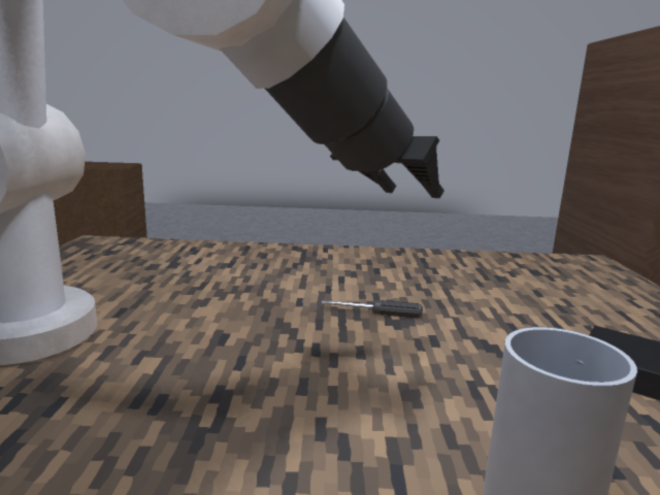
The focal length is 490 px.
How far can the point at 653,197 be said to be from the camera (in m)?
1.043

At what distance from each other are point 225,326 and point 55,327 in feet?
0.582

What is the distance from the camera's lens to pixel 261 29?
289 millimetres

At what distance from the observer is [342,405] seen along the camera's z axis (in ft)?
1.420

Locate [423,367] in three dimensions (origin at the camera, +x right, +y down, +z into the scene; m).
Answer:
(0.095, 0.122, 0.502)

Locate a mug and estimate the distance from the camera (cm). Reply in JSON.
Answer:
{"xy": [558, 414], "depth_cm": 27.8}

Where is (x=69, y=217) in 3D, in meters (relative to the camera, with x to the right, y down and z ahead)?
(-1.309, -0.153, 2.435)

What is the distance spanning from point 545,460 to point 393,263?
55.4cm

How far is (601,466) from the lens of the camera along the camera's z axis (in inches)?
11.24

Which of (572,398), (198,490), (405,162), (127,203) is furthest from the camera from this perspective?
(127,203)

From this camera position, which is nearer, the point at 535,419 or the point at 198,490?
the point at 535,419

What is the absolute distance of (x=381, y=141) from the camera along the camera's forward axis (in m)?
0.367

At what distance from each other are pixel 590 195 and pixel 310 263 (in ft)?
2.863

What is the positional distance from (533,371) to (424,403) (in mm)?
176

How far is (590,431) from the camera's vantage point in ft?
0.906

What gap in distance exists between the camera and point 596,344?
32.1 cm

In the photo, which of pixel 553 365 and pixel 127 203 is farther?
pixel 127 203

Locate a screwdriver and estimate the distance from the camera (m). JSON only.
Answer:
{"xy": [388, 307], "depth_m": 0.616}

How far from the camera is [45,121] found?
482 mm
